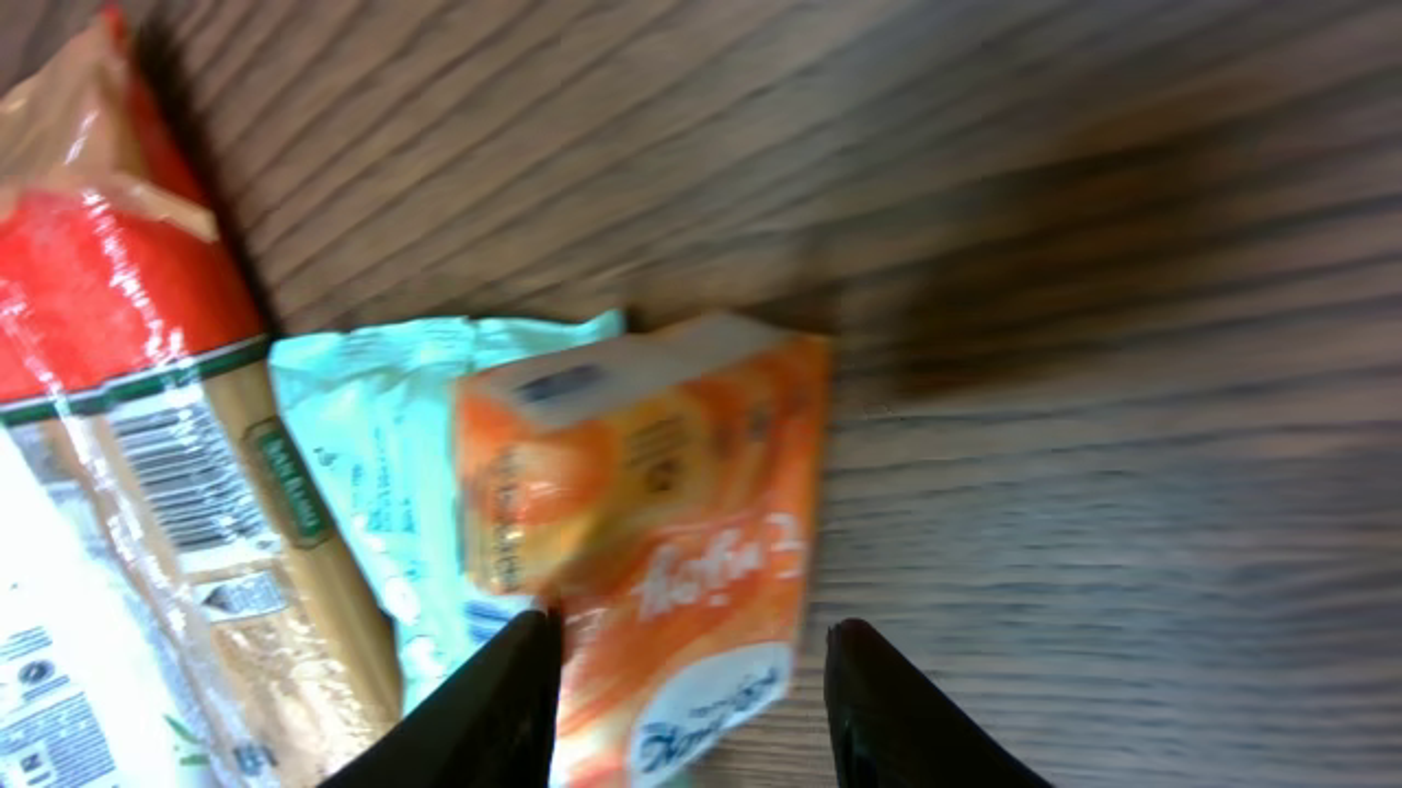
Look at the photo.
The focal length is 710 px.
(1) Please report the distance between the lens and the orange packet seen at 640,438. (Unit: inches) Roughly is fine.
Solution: 3 in
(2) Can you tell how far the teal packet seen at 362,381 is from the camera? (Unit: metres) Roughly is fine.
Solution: 0.14 m
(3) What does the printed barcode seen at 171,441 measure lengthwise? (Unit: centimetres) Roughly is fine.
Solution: 4 cm
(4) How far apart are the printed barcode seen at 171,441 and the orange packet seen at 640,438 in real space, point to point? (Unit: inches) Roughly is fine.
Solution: 5 in
